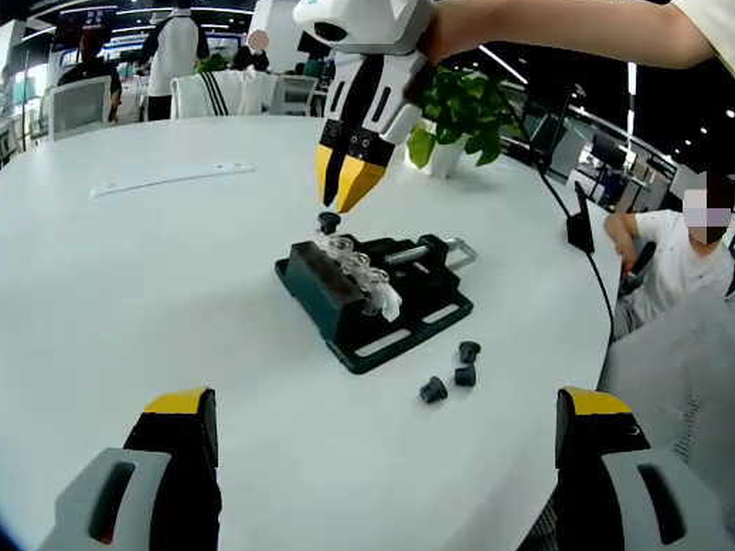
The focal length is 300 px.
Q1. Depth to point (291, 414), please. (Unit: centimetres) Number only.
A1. 16.7

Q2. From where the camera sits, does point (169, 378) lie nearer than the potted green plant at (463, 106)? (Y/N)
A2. Y

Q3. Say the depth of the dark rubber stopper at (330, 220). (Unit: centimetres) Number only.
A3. 23.9

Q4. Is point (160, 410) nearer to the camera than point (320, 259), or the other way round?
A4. point (160, 410)

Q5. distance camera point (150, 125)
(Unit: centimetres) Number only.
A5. 67.7

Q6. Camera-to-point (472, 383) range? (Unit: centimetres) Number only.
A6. 20.6

